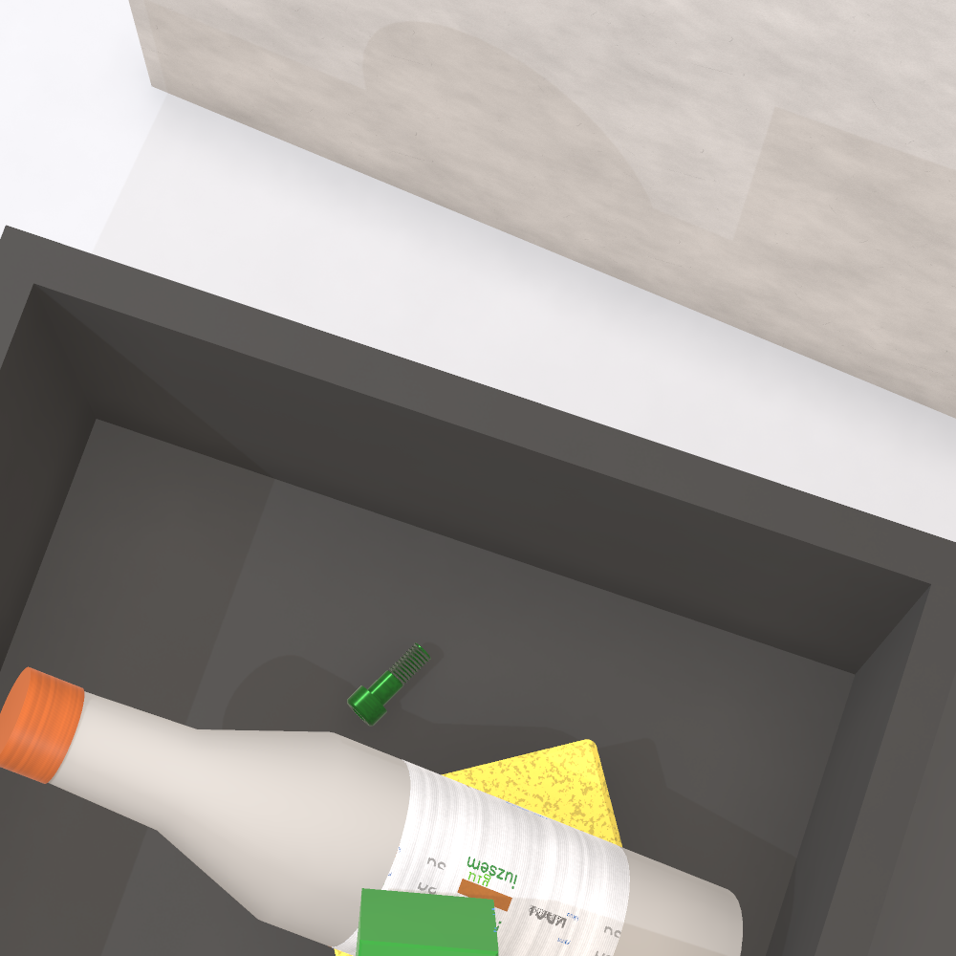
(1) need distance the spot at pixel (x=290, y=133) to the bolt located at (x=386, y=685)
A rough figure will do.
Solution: Approx. 87 centimetres
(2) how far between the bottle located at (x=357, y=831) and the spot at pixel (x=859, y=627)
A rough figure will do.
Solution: Approx. 18 centimetres
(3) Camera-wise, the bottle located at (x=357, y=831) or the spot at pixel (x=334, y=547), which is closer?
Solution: The bottle located at (x=357, y=831)
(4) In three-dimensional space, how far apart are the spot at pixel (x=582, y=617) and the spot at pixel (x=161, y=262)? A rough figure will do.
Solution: Approx. 85 centimetres
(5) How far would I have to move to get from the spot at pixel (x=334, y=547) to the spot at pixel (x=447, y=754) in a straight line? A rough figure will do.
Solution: Approx. 8 centimetres
